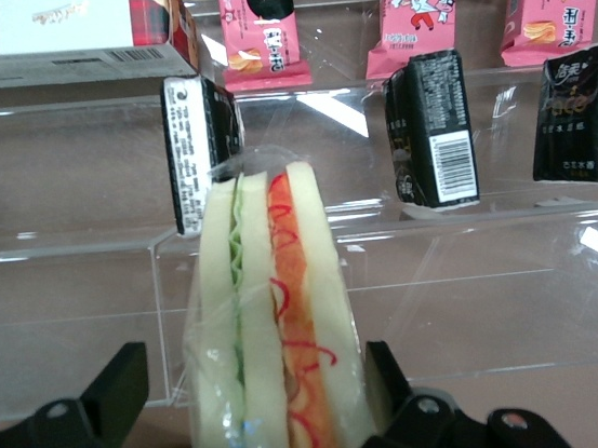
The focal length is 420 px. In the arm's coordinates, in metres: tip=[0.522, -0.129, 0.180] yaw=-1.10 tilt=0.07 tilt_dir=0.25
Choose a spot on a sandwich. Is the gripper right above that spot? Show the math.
Sandwich: pixel (271, 326)
Going straight down, the gripper lands at: (259, 349)
Offset right in the picture ≈ 0.005 m
Offset up in the picture ≈ 0.015 m
Picture right, in the arm's axes = (cos(yaw), sin(yaw)) = (cos(-1.10), sin(-1.10)) = (0.454, -0.891)
Picture up, in the arm's axes = (-sin(yaw), cos(yaw)) = (0.891, 0.454)
Move = offset right × picture right + offset up × picture up = 0.005 × (0.454, -0.891) + 0.015 × (0.891, 0.454) = (0.016, 0.002) m
Goal = tip + move = (0.522, -0.129) + (0.016, 0.002) = (0.538, -0.127) m
Distance to move = √(0.016² + 0.002²) = 0.016 m
Lined up (within 0.02 m)? 0.016 < 0.02, so yes
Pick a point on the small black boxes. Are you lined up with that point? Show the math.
Small black boxes: pixel (433, 126)
Going straight down, the gripper lands at: (259, 349)
Offset right in the picture ≈ 0.083 m
Offset up in the picture ≈ 0.088 m
Picture right, in the arm's axes = (cos(yaw), sin(yaw)) = (cos(-1.10), sin(-1.10)) = (0.454, -0.891)
Picture up, in the arm's axes = (-sin(yaw), cos(yaw)) = (0.891, 0.454)
Move = offset right × picture right + offset up × picture up = 0.083 × (0.454, -0.891) + 0.088 × (0.891, 0.454) = (0.116, -0.034) m
Goal = tip + move = (0.522, -0.129) + (0.116, -0.034) = (0.638, -0.163) m
Distance to move = √(0.116² + (-0.034)²) = 0.121 m
Lined up (within 0.02 m)? 0.121 ≥ 0.02, so no
